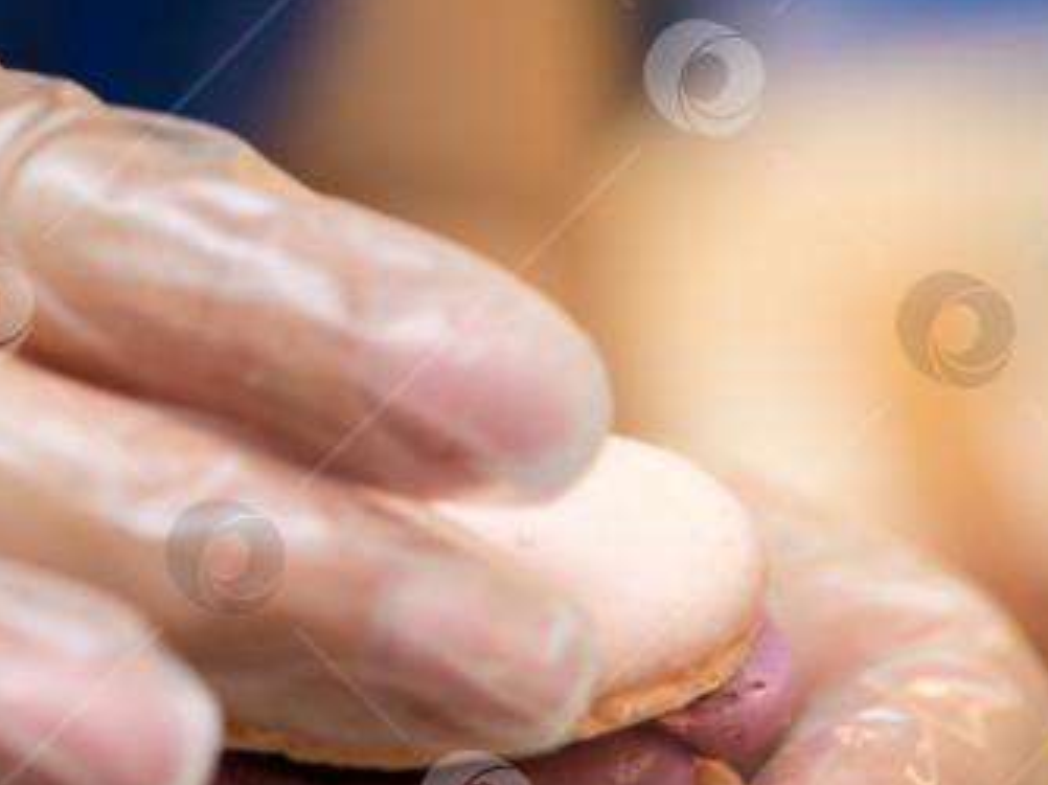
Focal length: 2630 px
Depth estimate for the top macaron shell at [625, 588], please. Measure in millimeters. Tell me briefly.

192 mm, roughly.

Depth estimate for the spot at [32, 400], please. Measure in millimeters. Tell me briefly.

162 mm, roughly.

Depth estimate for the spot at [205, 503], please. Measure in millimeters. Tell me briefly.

161 mm, roughly.

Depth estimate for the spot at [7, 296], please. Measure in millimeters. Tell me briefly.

167 mm, roughly.

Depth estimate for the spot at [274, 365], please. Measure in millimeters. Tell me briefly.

163 mm, roughly.

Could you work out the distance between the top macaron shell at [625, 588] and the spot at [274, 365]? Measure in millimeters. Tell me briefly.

Roughly 39 mm.

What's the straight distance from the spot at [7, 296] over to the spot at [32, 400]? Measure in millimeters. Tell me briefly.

They're about 10 mm apart.

